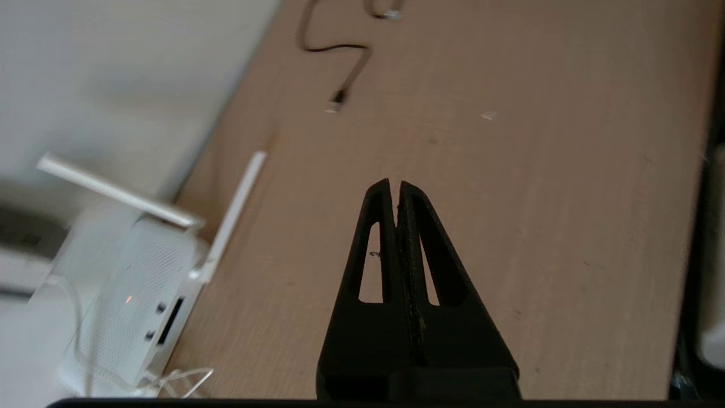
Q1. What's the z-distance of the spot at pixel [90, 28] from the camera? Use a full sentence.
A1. Looking through the camera, the spot at pixel [90, 28] is about 15 in away.

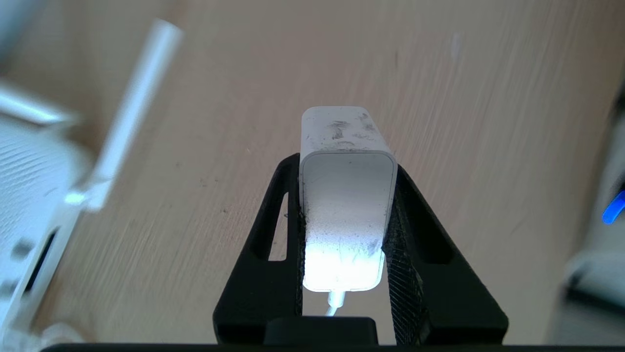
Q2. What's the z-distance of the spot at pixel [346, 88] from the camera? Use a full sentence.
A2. Looking through the camera, the spot at pixel [346, 88] is about 12 in away.

